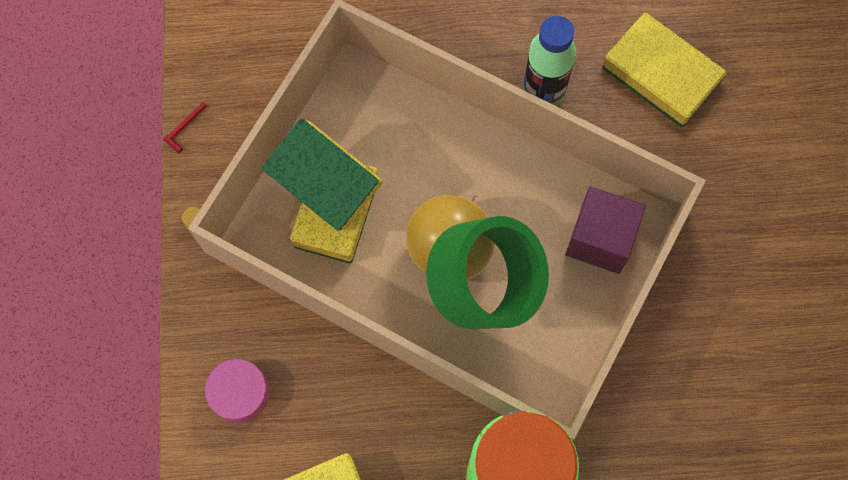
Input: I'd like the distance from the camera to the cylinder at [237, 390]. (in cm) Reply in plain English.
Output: 95.5cm, roughly.
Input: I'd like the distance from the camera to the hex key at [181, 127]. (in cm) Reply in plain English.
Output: 105.0cm, roughly.
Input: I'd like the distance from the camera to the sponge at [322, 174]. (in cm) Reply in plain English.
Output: 95.1cm, roughly.
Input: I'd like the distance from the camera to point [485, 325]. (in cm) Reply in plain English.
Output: 88.7cm, roughly.
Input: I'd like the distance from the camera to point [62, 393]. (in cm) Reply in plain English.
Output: 189.4cm, roughly.
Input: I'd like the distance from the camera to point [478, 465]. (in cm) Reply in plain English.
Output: 81.1cm, roughly.
